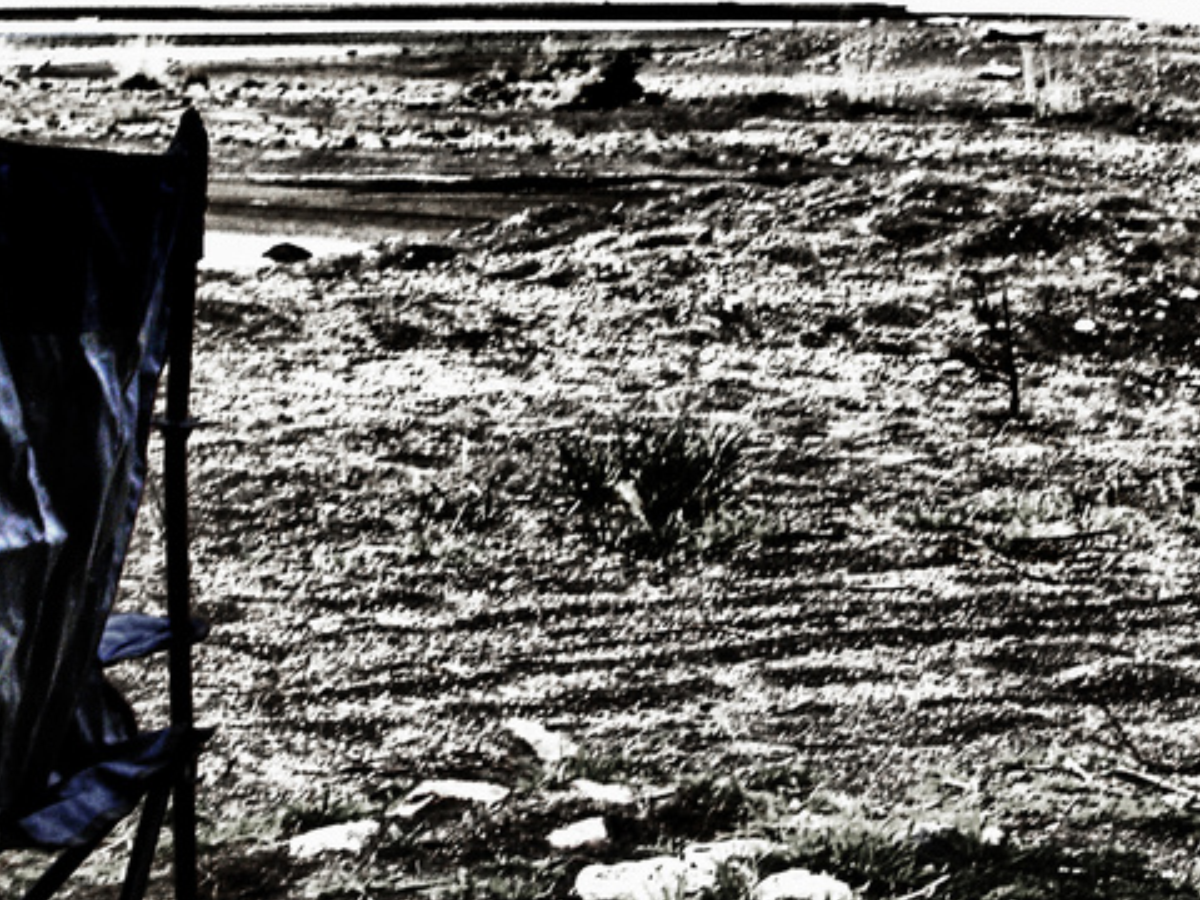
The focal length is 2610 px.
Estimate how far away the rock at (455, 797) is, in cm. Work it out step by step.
Edges: (391, 806), (508, 790)
Physical size ~ 30.9 cm
Apparent size = sqrt((508 - 391)**2 + (806 - 790)**2) = 118 px
Distance = focal length * physical size / apparent size = 2610 * 30.9 / 118 = 683.5 cm
